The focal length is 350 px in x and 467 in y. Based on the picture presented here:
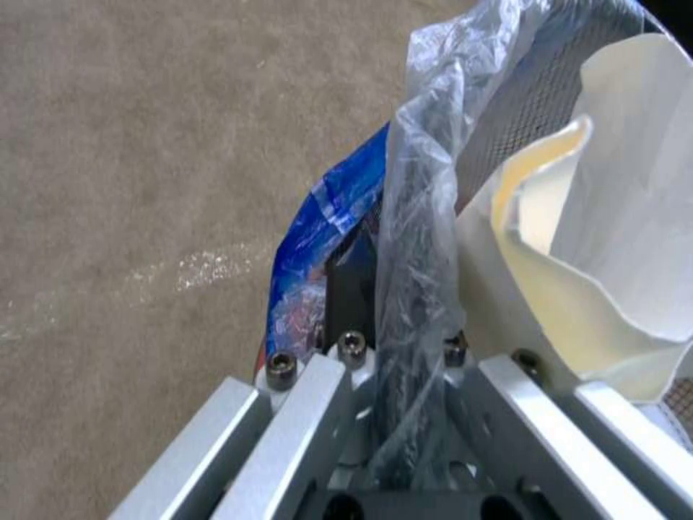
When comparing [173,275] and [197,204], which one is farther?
[197,204]

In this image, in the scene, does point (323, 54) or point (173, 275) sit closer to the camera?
point (173, 275)

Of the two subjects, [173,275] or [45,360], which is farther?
[173,275]

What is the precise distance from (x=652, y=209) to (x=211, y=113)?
674 mm

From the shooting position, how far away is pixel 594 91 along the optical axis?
0.11 metres

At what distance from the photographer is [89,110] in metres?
0.58

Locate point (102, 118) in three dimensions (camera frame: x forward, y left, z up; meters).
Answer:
(0.579, 0.407, 0.172)

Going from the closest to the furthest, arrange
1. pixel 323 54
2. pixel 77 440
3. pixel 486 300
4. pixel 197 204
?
pixel 486 300 → pixel 77 440 → pixel 197 204 → pixel 323 54

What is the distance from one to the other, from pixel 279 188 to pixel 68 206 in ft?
1.01

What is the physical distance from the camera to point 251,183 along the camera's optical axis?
610 millimetres

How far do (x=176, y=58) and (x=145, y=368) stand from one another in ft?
1.53

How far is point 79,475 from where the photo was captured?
1.247 ft

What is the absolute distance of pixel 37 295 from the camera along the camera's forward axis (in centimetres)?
44.1

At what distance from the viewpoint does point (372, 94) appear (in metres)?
0.81

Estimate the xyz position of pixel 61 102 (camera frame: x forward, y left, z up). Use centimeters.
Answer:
(57.0, 46.7, 18.8)

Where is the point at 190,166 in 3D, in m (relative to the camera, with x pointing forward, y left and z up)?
(0.590, 0.265, 0.113)

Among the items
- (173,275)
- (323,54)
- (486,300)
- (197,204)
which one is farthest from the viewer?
(323,54)

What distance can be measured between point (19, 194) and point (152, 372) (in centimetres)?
27.9

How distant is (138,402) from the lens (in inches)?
16.74

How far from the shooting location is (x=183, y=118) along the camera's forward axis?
24.66 inches

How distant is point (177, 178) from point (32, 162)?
195 millimetres

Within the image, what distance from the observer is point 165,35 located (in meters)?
0.70

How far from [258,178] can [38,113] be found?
34.3 centimetres
